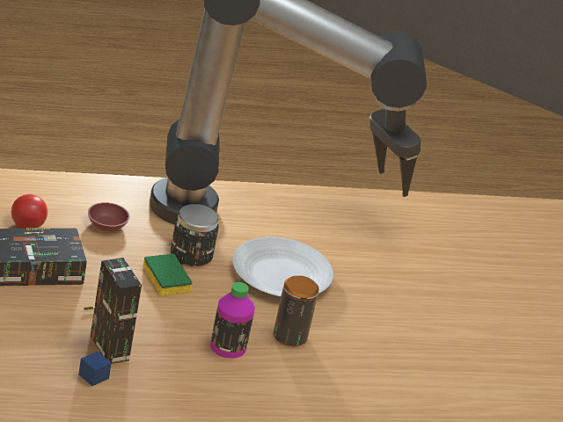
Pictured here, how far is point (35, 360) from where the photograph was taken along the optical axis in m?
3.179

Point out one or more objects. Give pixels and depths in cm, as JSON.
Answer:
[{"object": "jar", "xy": [194, 235], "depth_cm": 345.4}, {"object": "bowl", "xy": [108, 215], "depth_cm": 358.4}]

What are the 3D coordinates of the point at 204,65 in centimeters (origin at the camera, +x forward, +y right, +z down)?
(344.3, -14.7, -27.9)

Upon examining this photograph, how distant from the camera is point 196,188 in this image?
357.1cm

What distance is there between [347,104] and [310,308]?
2.773 meters

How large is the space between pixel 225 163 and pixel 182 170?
2.022 metres

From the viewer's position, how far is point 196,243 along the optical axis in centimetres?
346.4

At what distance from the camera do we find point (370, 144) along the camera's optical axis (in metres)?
5.823

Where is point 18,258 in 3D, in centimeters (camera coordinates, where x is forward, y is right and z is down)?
(332.7, -48.7, 8.9)

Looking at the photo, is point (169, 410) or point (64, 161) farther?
point (64, 161)

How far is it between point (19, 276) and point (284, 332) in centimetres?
50.2

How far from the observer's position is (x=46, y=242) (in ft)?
11.112

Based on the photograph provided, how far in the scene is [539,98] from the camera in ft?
20.427

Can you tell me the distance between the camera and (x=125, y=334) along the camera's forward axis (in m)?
3.183

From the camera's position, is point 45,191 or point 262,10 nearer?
point 262,10

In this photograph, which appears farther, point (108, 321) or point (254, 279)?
point (254, 279)

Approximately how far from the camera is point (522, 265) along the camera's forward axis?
3.710m

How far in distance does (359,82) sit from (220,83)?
8.952 ft
